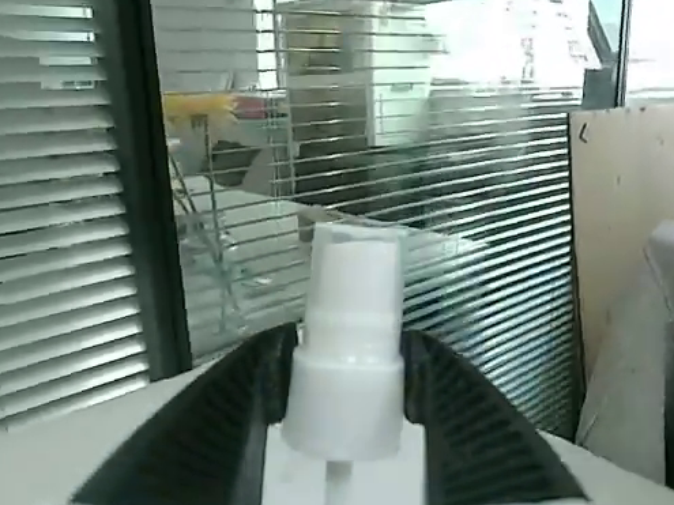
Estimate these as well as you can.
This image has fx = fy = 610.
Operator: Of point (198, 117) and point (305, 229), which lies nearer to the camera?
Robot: point (198, 117)
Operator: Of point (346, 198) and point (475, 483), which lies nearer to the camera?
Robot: point (475, 483)
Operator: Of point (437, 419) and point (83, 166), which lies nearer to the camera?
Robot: point (437, 419)
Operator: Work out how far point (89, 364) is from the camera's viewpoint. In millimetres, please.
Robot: roughly 706 millimetres
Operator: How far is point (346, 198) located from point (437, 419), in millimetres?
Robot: roughly 794 millimetres
